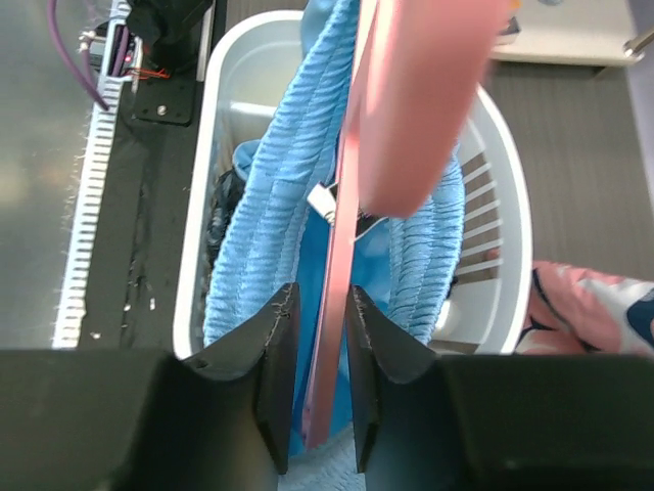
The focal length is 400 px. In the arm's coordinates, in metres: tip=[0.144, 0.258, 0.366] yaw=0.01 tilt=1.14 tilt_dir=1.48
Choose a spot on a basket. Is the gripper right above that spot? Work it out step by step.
Basket: at (255, 60)
Spot straight below the gripper: (320, 293)
Offset right in the image ≈ -0.026 m
Offset up in the image ≈ 0.276 m
Image right, in the arm's axes = (cos(yaw), sin(yaw)) = (cos(0.01), sin(0.01)) = (1.000, 0.010)
Image up, in the arm's axes = (-sin(yaw), cos(yaw)) = (-0.010, 1.000)
Move = offset right · image right + offset up · image up = -0.026 · (1.000, 0.010) + 0.276 · (-0.010, 1.000) = (-0.029, 0.276) m
Target = tip + move = (0.144, 0.258) + (-0.029, 0.276) = (0.115, 0.534) m
Distance to move = √((-0.029)² + 0.276²) = 0.278 m
Lined up (within 0.02 m)? 0.278 ≥ 0.02, so no
